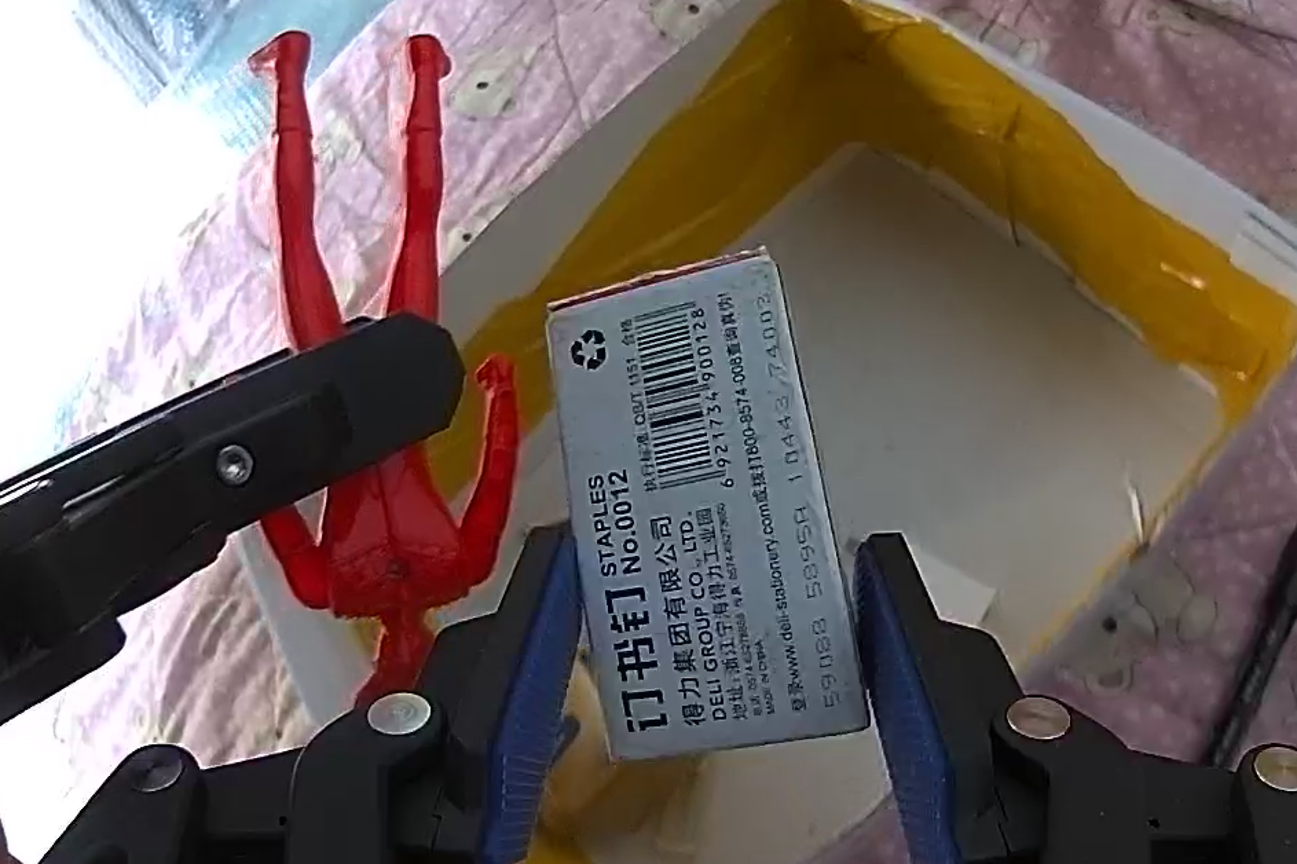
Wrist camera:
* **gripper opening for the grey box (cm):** 3.5
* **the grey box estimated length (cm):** 6.9
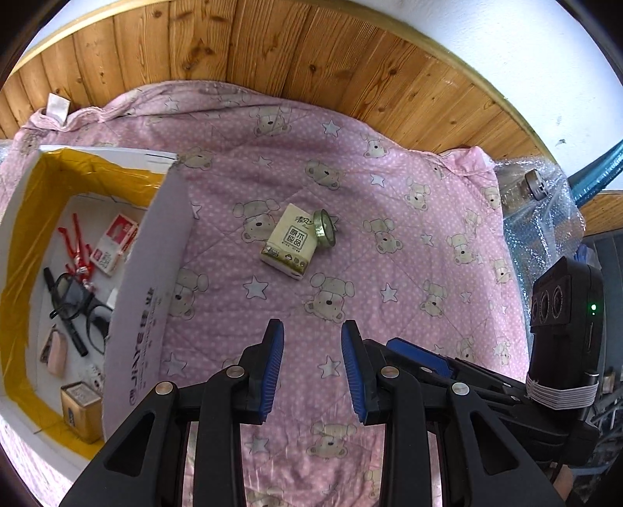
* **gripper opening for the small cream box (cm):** 5.2
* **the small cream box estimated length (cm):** 7.7
